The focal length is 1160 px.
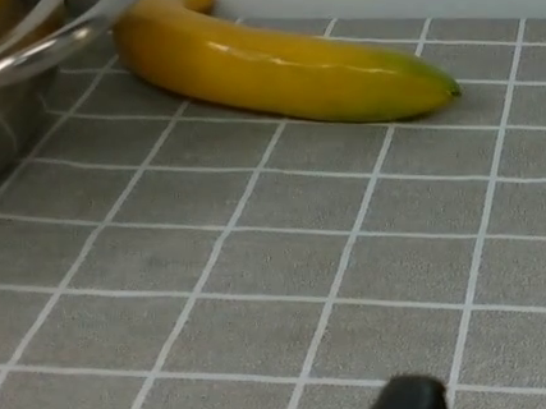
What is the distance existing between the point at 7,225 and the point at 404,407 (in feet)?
1.303

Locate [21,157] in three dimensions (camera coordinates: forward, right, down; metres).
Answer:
(0.528, -0.105, -0.020)

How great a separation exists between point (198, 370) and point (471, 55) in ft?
0.781

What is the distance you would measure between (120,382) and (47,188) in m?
0.133

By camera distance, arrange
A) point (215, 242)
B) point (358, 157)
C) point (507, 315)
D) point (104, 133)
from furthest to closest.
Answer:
point (104, 133), point (358, 157), point (215, 242), point (507, 315)

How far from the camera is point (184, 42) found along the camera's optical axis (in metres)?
0.526

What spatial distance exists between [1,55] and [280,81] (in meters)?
0.116

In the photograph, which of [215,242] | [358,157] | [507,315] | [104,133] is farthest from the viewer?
[104,133]

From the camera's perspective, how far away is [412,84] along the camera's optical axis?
495 mm

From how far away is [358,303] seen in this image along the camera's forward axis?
1.341 ft

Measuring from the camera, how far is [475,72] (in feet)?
1.777

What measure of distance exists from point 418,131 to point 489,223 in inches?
3.06

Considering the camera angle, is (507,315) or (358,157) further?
(358,157)

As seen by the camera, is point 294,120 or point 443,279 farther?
point 294,120

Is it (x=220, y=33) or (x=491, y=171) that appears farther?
(x=220, y=33)

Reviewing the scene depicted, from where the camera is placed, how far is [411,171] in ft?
1.562

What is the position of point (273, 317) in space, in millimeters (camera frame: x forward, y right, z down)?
(410, 0, 39)

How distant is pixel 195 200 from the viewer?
1.577ft

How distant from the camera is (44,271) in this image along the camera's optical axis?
17.98 inches

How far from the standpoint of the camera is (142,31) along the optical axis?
1.774ft

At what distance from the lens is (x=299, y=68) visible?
498mm

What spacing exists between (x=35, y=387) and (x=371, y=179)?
0.152 m

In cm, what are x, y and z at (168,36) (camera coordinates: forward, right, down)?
(53.2, -4.5, -7.5)
